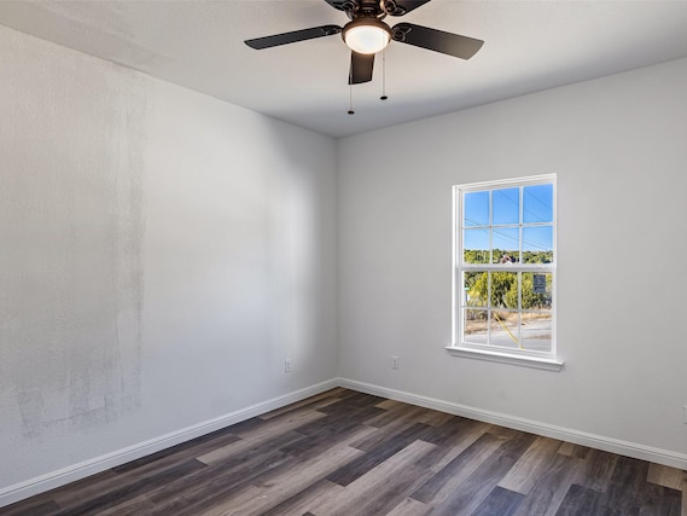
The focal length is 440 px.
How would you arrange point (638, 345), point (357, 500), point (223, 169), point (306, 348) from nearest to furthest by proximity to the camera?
point (357, 500) < point (638, 345) < point (223, 169) < point (306, 348)

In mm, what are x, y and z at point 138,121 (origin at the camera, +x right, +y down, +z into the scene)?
(-1446, -963, 3118)

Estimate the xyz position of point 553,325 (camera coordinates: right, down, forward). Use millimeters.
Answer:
(1647, 530, 3375)

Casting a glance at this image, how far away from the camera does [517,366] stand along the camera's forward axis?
3508mm

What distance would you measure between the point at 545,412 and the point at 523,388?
9.0 inches

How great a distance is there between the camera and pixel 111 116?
2.98 meters

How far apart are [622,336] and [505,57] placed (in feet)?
6.83

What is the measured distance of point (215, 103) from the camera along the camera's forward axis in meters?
3.60

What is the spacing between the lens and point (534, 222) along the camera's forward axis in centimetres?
352

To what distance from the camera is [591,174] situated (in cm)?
316

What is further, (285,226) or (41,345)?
(285,226)

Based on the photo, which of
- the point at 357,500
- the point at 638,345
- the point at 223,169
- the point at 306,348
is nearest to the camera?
the point at 357,500

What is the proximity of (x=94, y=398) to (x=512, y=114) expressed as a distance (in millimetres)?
3715

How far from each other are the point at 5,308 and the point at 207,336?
1.34 meters

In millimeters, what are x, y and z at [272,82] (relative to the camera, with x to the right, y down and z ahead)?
(-529, -1303, 3263)

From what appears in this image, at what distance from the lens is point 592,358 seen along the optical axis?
3.15 meters

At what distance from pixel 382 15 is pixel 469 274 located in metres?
2.53

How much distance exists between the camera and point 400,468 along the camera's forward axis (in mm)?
2903

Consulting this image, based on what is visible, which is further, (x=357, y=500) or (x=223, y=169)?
(x=223, y=169)

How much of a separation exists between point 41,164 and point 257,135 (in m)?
1.74

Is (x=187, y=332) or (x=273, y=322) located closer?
(x=187, y=332)

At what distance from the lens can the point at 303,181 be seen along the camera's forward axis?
442 centimetres

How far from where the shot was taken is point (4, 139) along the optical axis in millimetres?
2531
